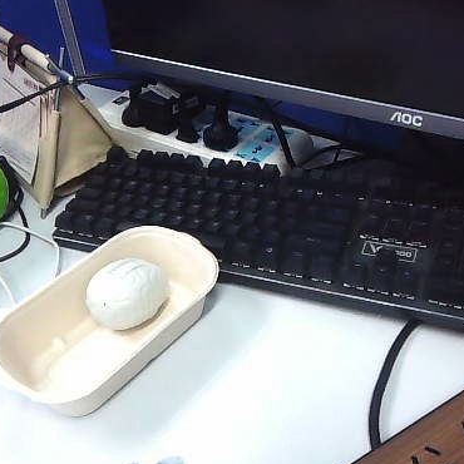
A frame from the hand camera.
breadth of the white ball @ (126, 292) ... 3 inches
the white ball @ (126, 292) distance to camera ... 18 inches
